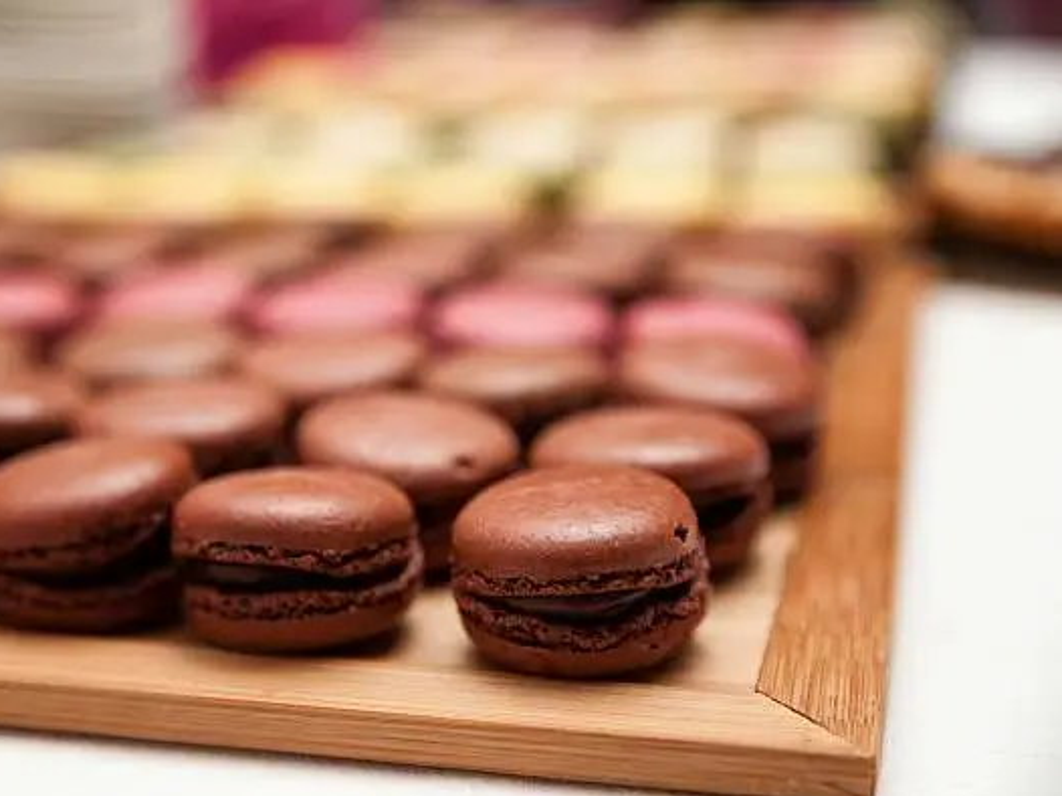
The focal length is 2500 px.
The longest visible dimension of the pink macaron at <713, 322> is 43 millimetres.
From the image, the width of the chocolate macaron at <580, 570> is estimated at 45 millimetres.
Between the chocolate macaron at <580, 570> and the pink macaron at <713, 322>, the more distant from the lens is the pink macaron.
The real-world length of the brown macaron top shell at <574, 528> comes to approximately 44 millimetres.
The distance of the pink macaron at <713, 322> from the chocolate macaron at <580, 570> is about 161 millimetres.
